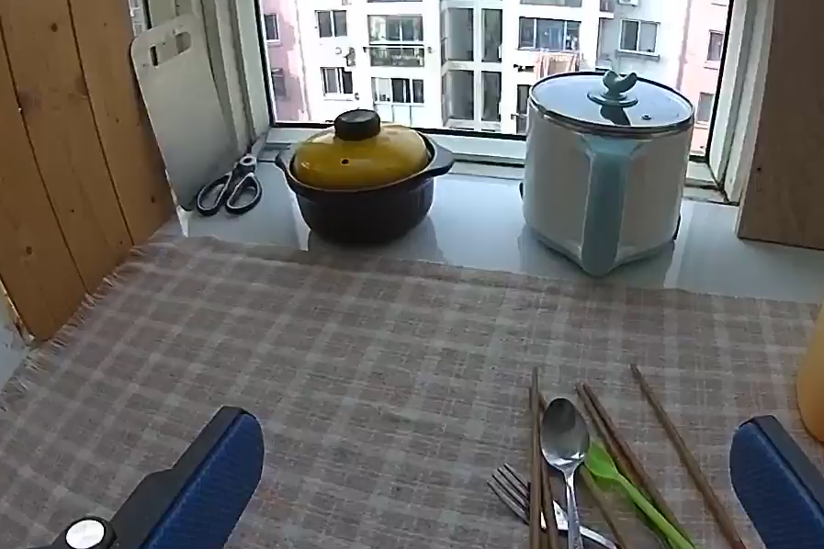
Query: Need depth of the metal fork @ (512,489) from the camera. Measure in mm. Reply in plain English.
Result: Relative to the camera, the metal fork @ (512,489) sits at a depth of 352 millimeters.
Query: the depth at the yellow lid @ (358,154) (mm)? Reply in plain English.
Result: From the viewpoint of this photo, the yellow lid @ (358,154) is 551 millimeters away.
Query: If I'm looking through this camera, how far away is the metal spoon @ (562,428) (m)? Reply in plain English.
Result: The metal spoon @ (562,428) has a depth from the camera of 0.376 meters.
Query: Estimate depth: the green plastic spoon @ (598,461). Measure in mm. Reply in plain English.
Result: The distance between the lens and the green plastic spoon @ (598,461) is 366 millimeters.
